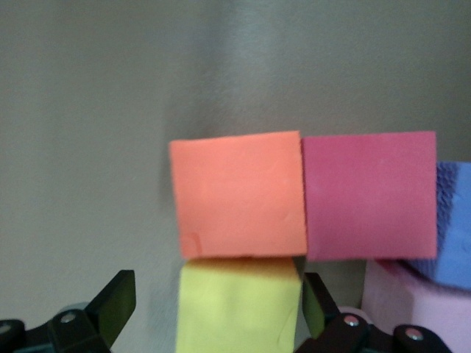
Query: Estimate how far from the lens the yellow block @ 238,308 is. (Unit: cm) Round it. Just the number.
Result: 14
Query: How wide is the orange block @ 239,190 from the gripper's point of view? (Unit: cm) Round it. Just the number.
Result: 6
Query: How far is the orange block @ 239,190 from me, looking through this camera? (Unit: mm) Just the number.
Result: 137
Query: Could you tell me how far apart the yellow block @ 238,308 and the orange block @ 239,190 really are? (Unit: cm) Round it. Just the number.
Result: 6
